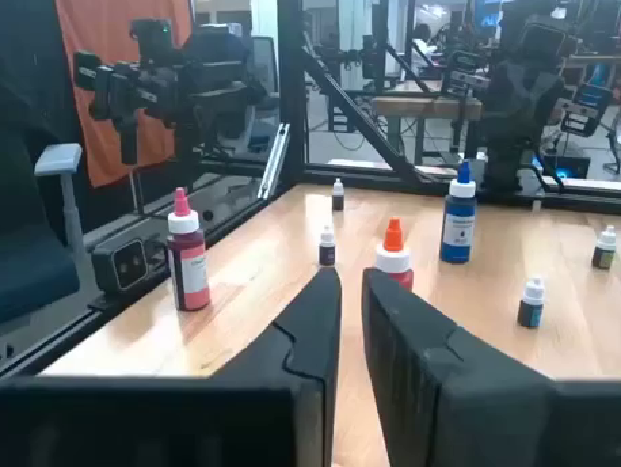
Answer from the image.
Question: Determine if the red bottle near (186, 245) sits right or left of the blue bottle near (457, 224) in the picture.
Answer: left

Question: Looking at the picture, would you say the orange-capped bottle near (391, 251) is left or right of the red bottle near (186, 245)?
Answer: right

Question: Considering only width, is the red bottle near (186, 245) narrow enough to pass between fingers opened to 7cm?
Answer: yes

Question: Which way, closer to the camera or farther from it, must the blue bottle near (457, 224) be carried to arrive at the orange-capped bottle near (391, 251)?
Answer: closer

